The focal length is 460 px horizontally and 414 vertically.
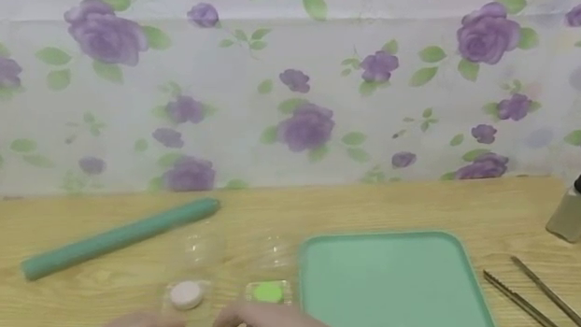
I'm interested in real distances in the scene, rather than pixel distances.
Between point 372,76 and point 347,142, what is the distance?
11.7cm

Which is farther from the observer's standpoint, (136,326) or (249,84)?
(249,84)

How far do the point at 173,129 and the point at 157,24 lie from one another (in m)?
0.156

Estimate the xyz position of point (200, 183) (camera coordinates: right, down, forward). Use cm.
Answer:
(-13.5, 3.4, 70.1)

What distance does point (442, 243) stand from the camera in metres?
0.609

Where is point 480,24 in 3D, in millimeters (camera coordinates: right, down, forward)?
(235, -190, 568)

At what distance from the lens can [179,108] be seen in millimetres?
621

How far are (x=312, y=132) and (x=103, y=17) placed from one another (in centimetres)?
29.9

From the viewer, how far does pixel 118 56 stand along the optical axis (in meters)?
0.567

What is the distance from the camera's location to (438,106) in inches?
25.17

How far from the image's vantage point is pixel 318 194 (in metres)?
0.696

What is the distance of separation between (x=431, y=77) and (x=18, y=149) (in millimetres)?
569

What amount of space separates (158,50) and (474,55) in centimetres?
39.6

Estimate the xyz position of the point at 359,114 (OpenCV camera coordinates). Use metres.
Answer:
(0.097, -0.075, 0.640)

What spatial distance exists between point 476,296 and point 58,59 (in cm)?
58.4

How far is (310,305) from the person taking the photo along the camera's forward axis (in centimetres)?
53.6

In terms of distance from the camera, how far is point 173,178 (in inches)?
27.35

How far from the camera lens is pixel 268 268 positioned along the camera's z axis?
584mm

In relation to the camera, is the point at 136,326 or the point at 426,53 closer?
the point at 136,326

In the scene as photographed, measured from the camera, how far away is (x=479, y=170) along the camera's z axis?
2.376ft
